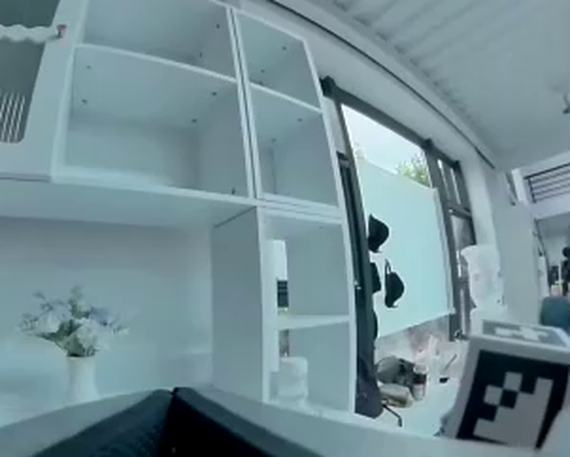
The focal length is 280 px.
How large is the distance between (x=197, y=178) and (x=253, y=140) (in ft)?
0.809

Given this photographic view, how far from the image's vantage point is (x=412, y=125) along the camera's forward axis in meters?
3.034

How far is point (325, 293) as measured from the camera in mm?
790

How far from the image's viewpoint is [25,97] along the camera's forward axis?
0.329 metres

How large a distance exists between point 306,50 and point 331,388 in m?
1.019

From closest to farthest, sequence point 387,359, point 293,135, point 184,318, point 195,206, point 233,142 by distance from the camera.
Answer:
point 195,206
point 233,142
point 184,318
point 293,135
point 387,359

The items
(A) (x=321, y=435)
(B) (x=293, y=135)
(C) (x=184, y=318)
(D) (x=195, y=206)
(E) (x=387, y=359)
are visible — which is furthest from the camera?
(E) (x=387, y=359)

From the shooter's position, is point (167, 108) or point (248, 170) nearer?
point (248, 170)

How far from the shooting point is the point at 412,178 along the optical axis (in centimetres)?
291.6

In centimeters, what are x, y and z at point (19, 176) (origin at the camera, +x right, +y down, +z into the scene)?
(-39.6, -9.3, 30.8)

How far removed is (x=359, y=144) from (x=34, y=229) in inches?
89.94

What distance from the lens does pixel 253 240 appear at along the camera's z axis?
0.605 metres

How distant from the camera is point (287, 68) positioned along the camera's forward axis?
964 mm

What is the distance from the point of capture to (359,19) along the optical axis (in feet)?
6.513

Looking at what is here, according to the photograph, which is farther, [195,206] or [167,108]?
[167,108]

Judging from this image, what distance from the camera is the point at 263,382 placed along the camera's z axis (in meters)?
0.531

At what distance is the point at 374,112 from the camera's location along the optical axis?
103.57 inches

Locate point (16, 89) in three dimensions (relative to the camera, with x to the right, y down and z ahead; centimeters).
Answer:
(-43.7, -26.5, 32.1)

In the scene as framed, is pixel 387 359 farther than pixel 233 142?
Yes

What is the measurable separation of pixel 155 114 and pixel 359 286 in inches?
59.26

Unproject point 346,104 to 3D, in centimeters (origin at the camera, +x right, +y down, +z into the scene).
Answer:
(52.8, -98.1, 233.9)

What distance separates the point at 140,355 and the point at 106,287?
0.673 ft

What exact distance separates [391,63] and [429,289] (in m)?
1.904
